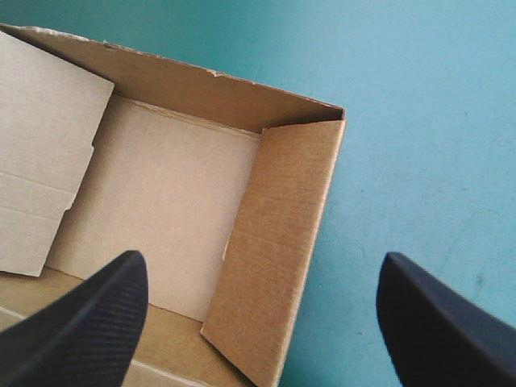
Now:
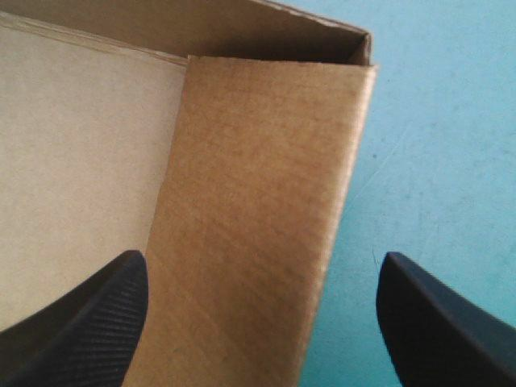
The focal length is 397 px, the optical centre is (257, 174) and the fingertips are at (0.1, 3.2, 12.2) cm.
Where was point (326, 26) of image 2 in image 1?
[326, 107]
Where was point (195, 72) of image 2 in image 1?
[264, 139]
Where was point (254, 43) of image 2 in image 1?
[296, 118]
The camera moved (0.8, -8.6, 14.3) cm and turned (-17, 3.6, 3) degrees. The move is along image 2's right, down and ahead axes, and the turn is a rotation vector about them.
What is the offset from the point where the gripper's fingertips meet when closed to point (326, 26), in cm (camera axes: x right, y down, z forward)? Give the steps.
In image 1: (326, 107)
Lens distortion: small
Corrected for the turn = (326, 107) rotated by (17, -3.6, -3) degrees = (299, -27)
Disparity in y = -27 - 26 = -53 px
Pixels from centre = -27 - 174 = -201 px
Depth = (focal length * move down - pixels from centre * move ahead) / disparity = (397 * (-8.6) - (-201) * 14.3) / (-53) = (-3414.2 - (-2874.3)) / (-53) = -539.9 / (-53) = 10.2 cm
Right of the camera = (x - centre x) * depth / focal length = (326 - 257) * 10.2 / 397 = 1.8 cm
Down from the camera = (y - centre y) * depth / focal length = (26 - 174) * 10.2 / 397 = -3.8 cm
From the fingertips = (right, down, depth) - fingertips = (1.8, -3.8, 10.2) - (0.1, 3.2, 12.2) = (1.7, -7.0, -2.0) cm
If I closed now, would that point be between the fingertips? no
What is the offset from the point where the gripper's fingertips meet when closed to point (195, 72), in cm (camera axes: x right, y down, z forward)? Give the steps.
In image 1: (264, 139)
Lens distortion: small
Corrected for the turn = (264, 139) rotated by (17, -3.6, -3) degrees = (233, 14)
Disparity in y = 14 - 72 = -58 px
Pixels from centre = 14 - 174 = -160 px
Depth = (focal length * move down - pixels from centre * move ahead) / disparity = (397 * (-8.6) - (-160) * 14.3) / (-58) = (-3414.2 - (-2288)) / (-58) = -1126.2 / (-58) = 19.4 cm
Right of the camera = (x - centre x) * depth / focal length = (195 - 257) * 19.4 / 397 = -3.0 cm
Down from the camera = (y - centre y) * depth / focal length = (72 - 174) * 19.4 / 397 = -5.0 cm
From the fingertips = (right, down, depth) - fingertips = (-3.0, -5.0, 19.4) - (0.1, 3.2, 12.2) = (-3.1, -8.2, 7.2) cm
If I closed now, would that point be between the fingertips? no
